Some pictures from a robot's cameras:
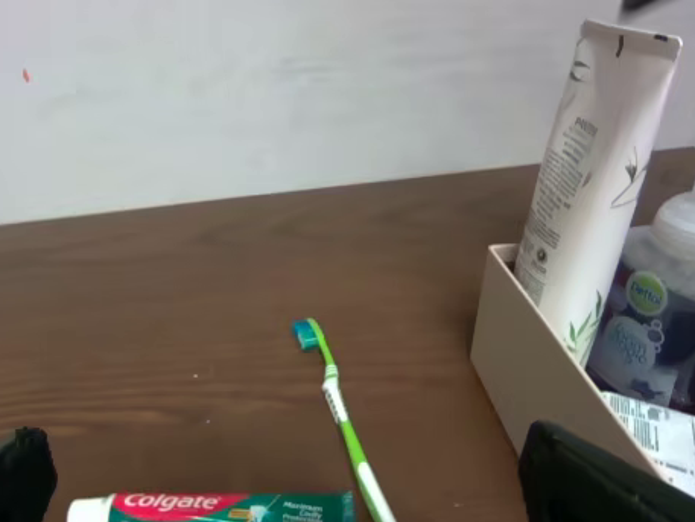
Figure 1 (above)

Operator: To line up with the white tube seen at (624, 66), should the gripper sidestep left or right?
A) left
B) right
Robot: B)
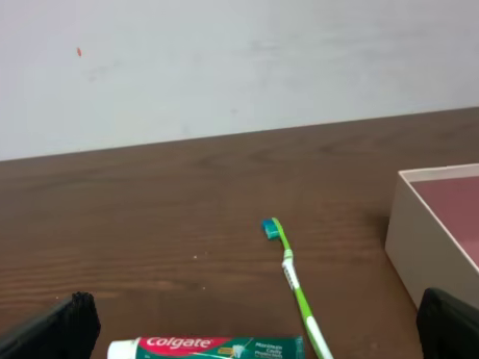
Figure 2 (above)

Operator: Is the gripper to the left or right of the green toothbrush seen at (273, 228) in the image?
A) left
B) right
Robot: A)
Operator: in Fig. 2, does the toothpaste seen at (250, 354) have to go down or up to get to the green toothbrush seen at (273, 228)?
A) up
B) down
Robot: A)
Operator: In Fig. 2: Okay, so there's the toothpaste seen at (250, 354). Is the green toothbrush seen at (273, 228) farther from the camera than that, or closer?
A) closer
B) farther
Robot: B)
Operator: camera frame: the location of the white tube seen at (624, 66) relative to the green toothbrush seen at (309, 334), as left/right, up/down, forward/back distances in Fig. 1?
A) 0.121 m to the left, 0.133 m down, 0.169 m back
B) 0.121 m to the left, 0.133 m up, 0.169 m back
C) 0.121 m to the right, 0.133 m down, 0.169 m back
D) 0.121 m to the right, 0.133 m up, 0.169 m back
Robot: D)
